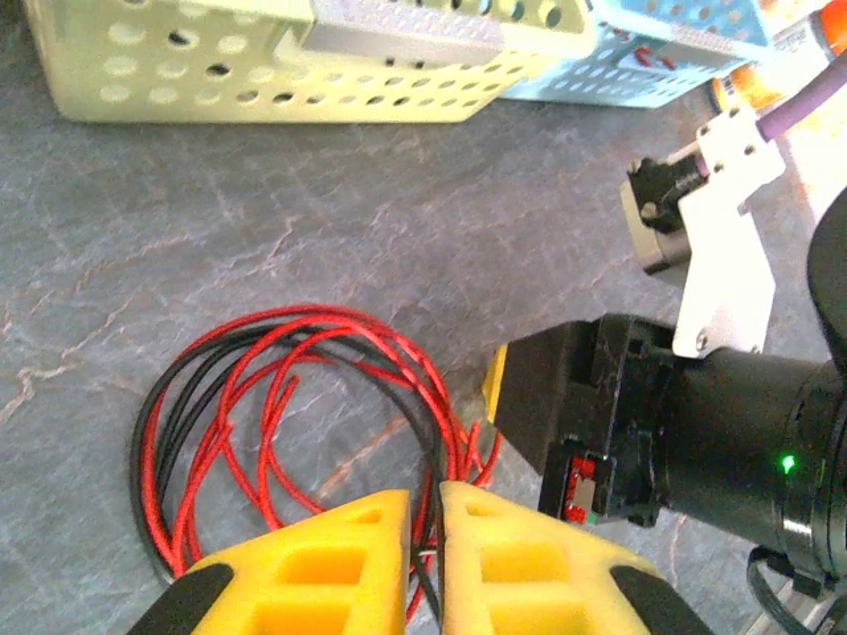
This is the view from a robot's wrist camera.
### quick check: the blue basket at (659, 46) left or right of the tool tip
right

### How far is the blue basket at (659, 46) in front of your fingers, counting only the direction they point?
9 in

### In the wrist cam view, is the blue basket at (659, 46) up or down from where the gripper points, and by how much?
up 3 in

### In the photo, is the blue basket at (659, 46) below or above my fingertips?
above

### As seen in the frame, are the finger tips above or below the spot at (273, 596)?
above

